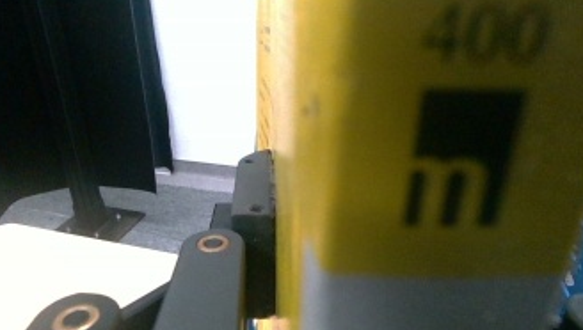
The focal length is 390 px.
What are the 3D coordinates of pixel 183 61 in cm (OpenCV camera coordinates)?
(-50.2, -48.4, 176.3)

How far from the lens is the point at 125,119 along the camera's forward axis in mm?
1369

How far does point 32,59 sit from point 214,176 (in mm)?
979

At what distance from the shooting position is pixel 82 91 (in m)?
1.35

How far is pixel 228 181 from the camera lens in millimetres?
1972

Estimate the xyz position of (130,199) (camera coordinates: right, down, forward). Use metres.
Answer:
(-0.798, 0.172, 1.870)

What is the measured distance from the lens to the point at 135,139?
139.9cm

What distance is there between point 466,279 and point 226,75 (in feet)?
5.82

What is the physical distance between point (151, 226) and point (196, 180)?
0.40m

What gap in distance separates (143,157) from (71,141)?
0.26m

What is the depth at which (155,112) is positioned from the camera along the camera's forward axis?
1851 millimetres

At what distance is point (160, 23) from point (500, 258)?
74.51 inches

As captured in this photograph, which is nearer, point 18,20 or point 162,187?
point 18,20

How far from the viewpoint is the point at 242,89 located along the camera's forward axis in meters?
1.75

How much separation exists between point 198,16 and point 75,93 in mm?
617

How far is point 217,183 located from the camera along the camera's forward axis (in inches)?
77.90

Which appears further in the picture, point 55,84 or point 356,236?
point 55,84

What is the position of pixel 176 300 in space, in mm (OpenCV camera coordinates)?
(-19, 23, 64)

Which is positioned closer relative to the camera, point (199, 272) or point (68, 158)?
point (199, 272)

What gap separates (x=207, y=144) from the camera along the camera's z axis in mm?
1939

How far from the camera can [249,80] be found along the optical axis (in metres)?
1.72

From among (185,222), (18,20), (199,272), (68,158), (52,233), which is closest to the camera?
(199,272)

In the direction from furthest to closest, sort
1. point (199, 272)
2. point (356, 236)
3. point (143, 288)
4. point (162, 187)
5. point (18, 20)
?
1. point (162, 187)
2. point (18, 20)
3. point (143, 288)
4. point (199, 272)
5. point (356, 236)
